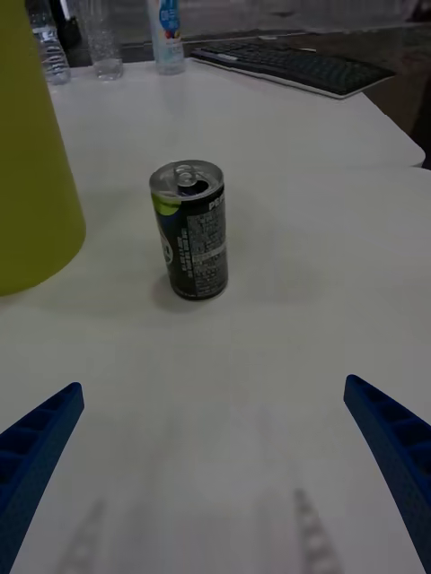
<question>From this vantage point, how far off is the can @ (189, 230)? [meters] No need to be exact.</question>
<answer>Roughly 0.25 meters.</answer>
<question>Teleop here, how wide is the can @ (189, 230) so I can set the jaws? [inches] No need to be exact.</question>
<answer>My estimate is 2 inches.</answer>
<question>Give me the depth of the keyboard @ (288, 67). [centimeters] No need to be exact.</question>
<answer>Estimated at 68 centimeters.</answer>
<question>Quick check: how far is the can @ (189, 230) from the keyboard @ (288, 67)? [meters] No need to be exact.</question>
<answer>0.60 meters or so.</answer>
